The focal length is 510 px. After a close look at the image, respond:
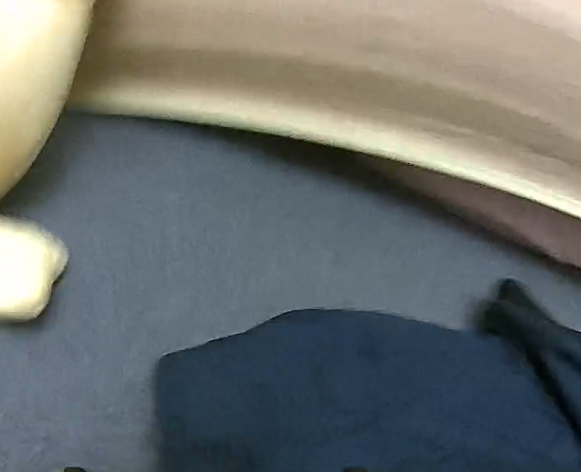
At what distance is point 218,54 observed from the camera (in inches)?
16.94

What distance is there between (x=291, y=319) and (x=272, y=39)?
277 millimetres

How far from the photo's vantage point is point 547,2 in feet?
1.198

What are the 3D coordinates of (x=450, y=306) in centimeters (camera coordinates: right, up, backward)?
(11.1, -4.5, -33.3)

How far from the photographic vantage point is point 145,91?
0.449m

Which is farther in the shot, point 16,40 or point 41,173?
point 41,173

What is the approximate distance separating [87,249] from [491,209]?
1.342ft

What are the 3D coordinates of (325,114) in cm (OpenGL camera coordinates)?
(3.4, 11.2, -45.2)

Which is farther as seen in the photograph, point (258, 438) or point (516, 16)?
point (516, 16)

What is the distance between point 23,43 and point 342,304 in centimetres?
23.5

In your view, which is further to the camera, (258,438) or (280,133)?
(280,133)

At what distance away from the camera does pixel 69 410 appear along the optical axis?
0.176 m

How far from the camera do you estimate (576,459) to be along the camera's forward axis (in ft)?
0.729

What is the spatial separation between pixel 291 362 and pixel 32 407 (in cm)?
11.4

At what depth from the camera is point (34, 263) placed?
0.214 m

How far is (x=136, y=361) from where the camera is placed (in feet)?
0.684

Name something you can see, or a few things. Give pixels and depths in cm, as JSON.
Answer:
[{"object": "tan headboard", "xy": [417, 6], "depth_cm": 38.9}]

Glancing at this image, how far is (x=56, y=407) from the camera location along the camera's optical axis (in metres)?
0.175
